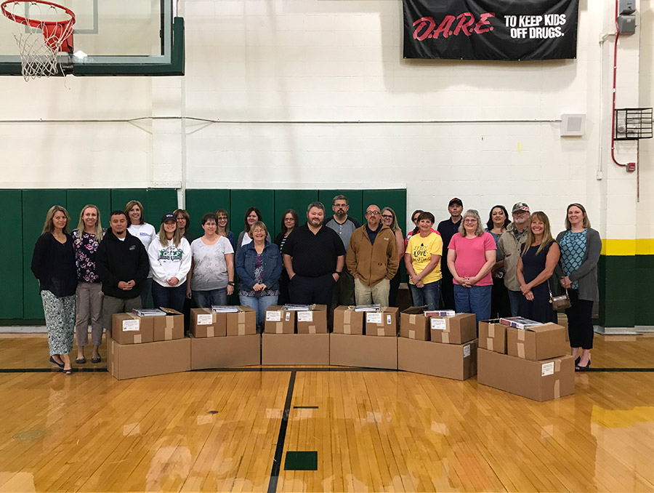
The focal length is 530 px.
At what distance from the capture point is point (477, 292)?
5133 mm

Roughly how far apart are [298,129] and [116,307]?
3.31 meters

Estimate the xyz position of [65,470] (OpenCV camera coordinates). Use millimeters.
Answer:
(-1444, 1235, 2916)

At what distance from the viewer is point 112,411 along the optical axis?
3867mm

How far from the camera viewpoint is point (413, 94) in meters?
6.97

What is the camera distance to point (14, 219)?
267 inches

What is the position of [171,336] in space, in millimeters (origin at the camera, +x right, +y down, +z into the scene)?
(-1438, 828, 4867)

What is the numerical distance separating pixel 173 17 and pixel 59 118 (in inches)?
104

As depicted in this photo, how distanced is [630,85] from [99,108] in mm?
6864

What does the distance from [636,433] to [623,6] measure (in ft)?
18.0

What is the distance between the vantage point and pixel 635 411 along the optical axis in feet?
12.6

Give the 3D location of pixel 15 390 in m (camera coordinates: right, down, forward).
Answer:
(-2.59, 1.19, 4.38)

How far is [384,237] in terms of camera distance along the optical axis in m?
5.40

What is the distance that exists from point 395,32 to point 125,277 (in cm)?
462

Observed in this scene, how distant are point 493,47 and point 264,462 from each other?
596 centimetres

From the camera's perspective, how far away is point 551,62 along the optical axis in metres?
6.95

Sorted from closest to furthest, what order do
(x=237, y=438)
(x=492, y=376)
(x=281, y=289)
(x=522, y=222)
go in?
1. (x=237, y=438)
2. (x=492, y=376)
3. (x=522, y=222)
4. (x=281, y=289)

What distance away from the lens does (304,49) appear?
22.7 ft

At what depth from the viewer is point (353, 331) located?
512 cm

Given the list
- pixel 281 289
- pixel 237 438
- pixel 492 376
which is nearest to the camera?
pixel 237 438

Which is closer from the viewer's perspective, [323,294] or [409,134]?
[323,294]

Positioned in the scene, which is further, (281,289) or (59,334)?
(281,289)

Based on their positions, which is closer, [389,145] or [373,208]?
[373,208]
